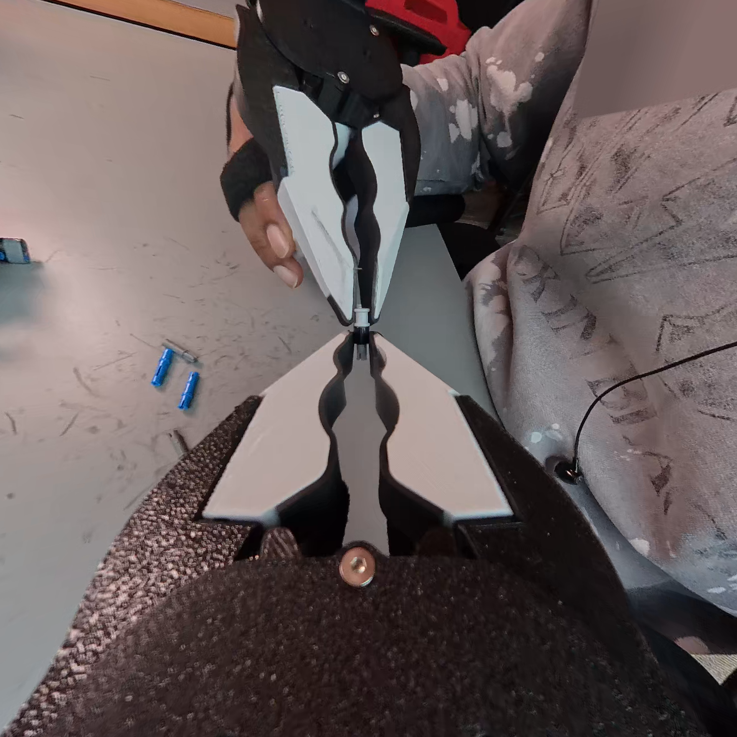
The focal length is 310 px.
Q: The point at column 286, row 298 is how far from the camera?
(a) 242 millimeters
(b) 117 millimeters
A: (a)
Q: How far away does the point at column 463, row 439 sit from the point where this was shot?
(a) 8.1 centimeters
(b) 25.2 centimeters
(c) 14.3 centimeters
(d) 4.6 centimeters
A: (a)
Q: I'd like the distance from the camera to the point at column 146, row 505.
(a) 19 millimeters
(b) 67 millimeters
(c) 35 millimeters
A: (b)
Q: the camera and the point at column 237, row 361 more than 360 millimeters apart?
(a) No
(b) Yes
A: (a)
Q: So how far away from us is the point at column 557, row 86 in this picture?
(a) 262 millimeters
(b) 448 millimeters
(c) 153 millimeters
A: (a)
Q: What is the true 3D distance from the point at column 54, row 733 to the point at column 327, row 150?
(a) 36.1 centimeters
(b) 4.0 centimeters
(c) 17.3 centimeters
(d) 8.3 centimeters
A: (c)
